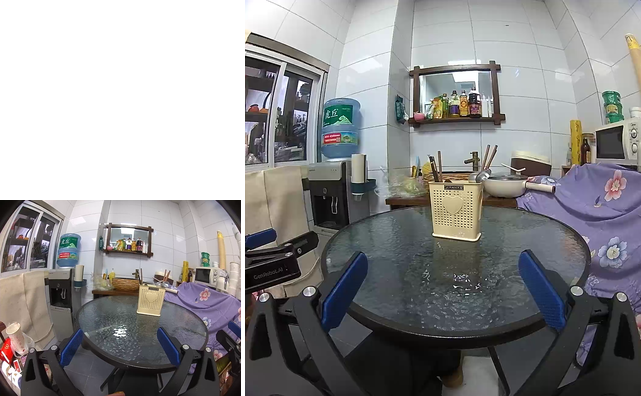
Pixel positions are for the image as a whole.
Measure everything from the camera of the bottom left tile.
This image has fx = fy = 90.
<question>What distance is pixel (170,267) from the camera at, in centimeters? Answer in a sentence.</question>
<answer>Pixel (170,267) is at a depth of 132.8 centimeters.</answer>
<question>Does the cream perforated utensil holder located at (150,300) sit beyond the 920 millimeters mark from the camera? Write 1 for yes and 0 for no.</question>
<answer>0</answer>
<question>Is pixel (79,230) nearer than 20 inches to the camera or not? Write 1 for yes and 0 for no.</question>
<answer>0</answer>
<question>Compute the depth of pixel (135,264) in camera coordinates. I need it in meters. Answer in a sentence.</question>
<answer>Pixel (135,264) sits 1.357 meters from the camera.</answer>
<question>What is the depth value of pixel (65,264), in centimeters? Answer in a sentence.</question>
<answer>The camera is separated from pixel (65,264) by 80.6 centimeters.</answer>
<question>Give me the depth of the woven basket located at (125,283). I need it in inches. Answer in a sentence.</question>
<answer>The distance between the lens and the woven basket located at (125,283) is 40.3 inches.</answer>
